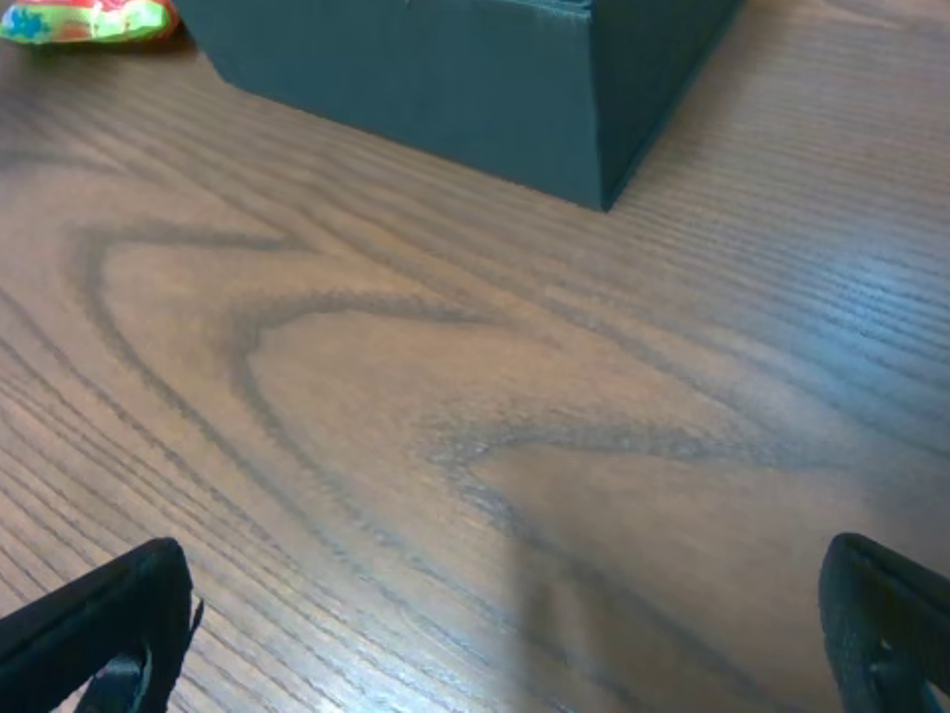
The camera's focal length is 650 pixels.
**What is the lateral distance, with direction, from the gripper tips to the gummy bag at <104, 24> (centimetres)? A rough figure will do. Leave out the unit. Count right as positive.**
-20

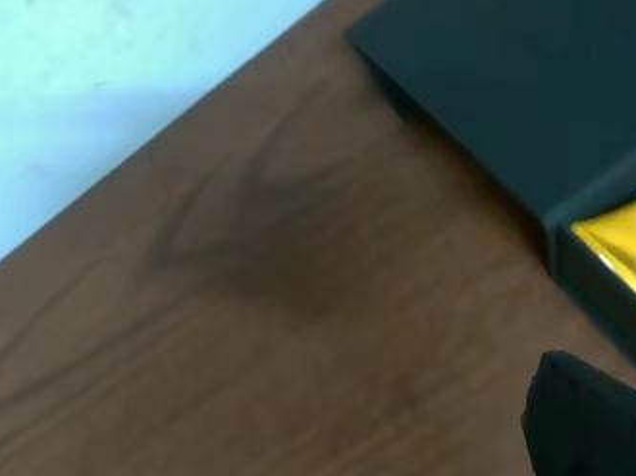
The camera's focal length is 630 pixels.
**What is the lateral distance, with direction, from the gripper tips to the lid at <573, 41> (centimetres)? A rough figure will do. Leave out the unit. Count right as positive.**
18

